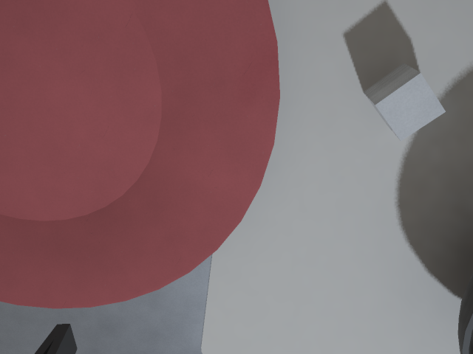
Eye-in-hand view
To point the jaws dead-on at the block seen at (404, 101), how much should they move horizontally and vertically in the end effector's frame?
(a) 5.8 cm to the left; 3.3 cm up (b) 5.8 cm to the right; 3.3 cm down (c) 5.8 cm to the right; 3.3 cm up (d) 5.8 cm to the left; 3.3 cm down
c
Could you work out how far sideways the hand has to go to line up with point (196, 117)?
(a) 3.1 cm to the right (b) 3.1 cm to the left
b
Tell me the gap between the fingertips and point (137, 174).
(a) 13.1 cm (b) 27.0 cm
a
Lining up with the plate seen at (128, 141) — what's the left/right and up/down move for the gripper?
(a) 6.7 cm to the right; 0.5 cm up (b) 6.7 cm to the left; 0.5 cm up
b
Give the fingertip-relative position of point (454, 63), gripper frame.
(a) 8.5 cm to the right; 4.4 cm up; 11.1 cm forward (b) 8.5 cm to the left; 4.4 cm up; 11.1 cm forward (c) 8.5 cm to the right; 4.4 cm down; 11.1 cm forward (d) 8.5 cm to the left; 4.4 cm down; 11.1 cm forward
a
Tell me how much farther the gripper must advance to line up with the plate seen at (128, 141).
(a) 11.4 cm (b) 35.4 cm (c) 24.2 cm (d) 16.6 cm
a
